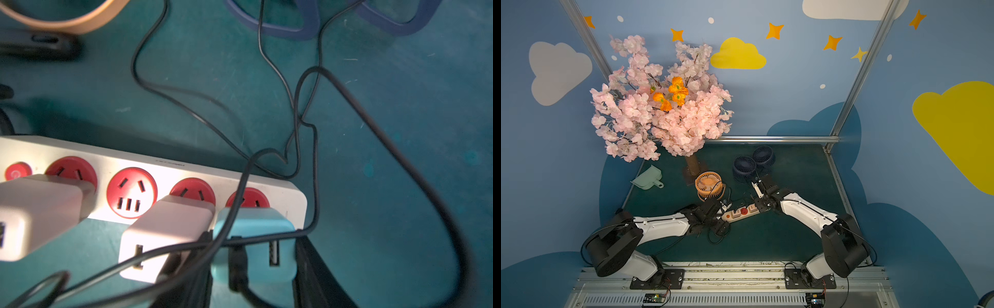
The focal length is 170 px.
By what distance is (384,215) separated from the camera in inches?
7.09

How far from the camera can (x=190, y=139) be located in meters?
0.169

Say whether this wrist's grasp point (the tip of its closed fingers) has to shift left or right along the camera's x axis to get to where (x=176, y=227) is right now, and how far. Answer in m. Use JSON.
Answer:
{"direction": "left", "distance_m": 0.044}

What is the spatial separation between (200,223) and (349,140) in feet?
0.534

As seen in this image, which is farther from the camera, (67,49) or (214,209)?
(67,49)

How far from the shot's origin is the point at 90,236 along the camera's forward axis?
0.162 metres

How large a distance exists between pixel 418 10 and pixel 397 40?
1.32 inches

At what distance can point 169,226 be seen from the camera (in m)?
0.095

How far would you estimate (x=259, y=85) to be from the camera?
0.176 meters

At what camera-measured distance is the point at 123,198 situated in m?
0.126

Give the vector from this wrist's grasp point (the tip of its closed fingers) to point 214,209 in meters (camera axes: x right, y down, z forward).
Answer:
(-0.029, -0.007, 0.035)

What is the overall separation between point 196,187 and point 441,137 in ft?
0.850

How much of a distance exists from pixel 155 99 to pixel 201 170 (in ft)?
0.278

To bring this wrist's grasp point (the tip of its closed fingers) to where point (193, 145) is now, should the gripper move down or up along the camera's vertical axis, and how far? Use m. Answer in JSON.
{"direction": "up", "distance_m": 0.051}

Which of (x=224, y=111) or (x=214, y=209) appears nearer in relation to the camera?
(x=214, y=209)

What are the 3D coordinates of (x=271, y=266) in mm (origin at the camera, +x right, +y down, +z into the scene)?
(11, 50, 77)

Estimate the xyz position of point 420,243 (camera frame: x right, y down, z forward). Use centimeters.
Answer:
(18.3, 9.7, 18.1)

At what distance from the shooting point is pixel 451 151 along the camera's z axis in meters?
0.188

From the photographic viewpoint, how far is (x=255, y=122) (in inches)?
6.86

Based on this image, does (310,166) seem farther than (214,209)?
Yes

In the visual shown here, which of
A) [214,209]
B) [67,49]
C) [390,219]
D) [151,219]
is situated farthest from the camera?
[390,219]

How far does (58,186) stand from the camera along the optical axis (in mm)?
112

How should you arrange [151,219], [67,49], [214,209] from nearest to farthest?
[151,219], [214,209], [67,49]

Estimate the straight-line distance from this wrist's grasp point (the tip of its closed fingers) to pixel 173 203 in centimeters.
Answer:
6.2

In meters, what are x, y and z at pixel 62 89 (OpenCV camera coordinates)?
(-0.175, -0.049, 0.163)

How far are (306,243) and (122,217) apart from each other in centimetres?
12.7

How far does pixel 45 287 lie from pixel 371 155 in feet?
0.851
